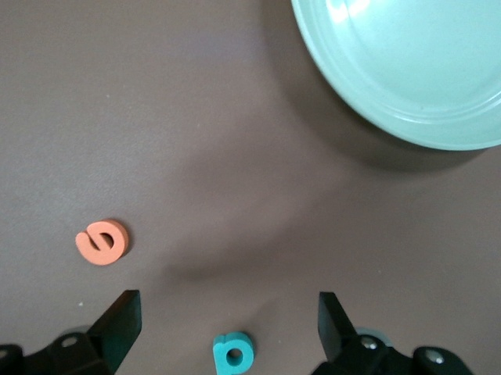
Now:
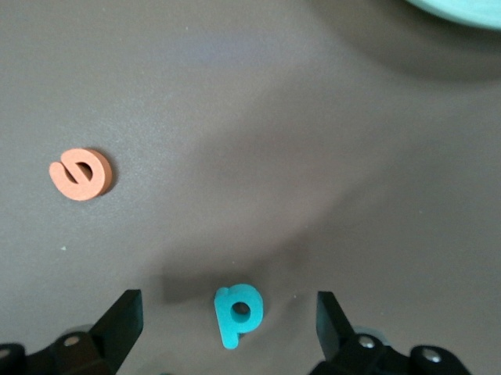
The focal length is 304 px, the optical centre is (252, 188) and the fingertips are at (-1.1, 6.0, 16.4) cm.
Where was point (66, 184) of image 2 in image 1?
[90, 251]
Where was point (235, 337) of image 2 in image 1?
out of view
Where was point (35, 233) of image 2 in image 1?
[57, 293]
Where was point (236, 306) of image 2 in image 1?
[231, 351]
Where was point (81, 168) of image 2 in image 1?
[104, 237]
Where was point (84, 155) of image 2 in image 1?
[106, 227]
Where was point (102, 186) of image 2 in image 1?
[122, 252]
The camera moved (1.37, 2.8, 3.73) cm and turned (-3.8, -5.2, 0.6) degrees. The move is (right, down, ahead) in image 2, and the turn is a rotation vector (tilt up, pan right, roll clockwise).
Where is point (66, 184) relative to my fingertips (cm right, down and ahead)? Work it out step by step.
In image 1: (90, 251)
Lens distortion: small
With the camera's turn undone = (90, 251) rotated by (3.8, 5.2, -0.6) degrees = (126, 229)
Parallax in x = 126 − 66 = 60 px
Pixels from centre = 126 − 252 = -126 px
Depth = (focal length × move right − pixels from centre × move ahead) ÷ parallax = (304 × 1.37 − (-126) × 3.73) ÷ 60 = (416.48 − (-469.98)) ÷ 60 = 886.46 ÷ 60 = 14.8 cm
Right of the camera = (x − centre x) × depth ÷ focal length = (66 − 252) × 14.8 ÷ 304 = -9.1 cm
Down from the camera = (y − centre y) × depth ÷ focal length = (184 − 188) × 14.8 ÷ 304 = -0.2 cm
From the fingertips = (right, down, depth) − fingertips = (-9.1, -0.2, 14.8) − (-1.1, 6.0, 16.4) = (-8.0, -6.2, -1.6) cm
Between the fingers? no
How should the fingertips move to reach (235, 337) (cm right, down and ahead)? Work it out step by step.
In image 1: out of view, so can't triangulate
Estimated depth ≈ 15.8 cm
Right of the camera = (x − centre x) × depth ÷ focal length = (235 − 252) × 15.8 ÷ 304 = -0.9 cm
Down from the camera = (y − centre y) × depth ÷ focal length = (337 − 188) × 15.8 ÷ 304 = 7.7 cm
From the fingertips = (right, down, depth) − fingertips = (-0.9, 7.7, 15.8) − (-1.1, 6.0, 16.4) = (0.2, 1.7, -0.6) cm
Between the fingers? maybe
